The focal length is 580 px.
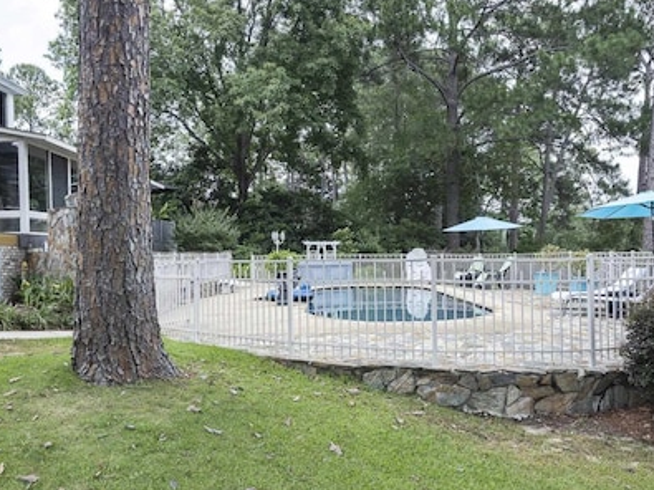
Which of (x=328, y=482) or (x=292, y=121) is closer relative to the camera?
(x=328, y=482)

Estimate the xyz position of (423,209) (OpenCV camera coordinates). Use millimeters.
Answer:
(4616, -1666, 28013)

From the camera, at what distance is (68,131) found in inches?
1220

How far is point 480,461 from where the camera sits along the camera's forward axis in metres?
4.11

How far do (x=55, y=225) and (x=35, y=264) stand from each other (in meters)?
1.03

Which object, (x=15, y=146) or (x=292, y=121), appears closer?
(x=15, y=146)

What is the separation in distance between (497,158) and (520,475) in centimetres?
2529

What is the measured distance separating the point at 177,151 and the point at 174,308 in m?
20.4

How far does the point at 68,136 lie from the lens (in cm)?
3129

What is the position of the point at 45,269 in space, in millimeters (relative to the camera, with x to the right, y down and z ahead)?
(-5351, 469, 10878)

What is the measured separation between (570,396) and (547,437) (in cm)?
85

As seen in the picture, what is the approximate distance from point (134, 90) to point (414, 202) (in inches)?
946

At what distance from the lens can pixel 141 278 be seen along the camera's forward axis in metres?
4.66

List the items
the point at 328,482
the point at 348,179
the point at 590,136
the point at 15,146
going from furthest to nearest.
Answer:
the point at 348,179
the point at 590,136
the point at 15,146
the point at 328,482

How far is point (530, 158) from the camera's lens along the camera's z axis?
31.0 meters

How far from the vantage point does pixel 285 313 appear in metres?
6.78

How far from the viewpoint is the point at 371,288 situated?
6435 mm

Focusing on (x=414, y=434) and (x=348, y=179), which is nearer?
(x=414, y=434)

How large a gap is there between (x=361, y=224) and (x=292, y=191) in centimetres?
351

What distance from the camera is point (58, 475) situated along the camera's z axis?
10.4ft

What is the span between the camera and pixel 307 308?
6.84 metres

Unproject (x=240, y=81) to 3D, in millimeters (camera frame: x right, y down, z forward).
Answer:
(-3053, -5715, 20819)

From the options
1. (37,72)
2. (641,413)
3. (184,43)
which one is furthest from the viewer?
(37,72)
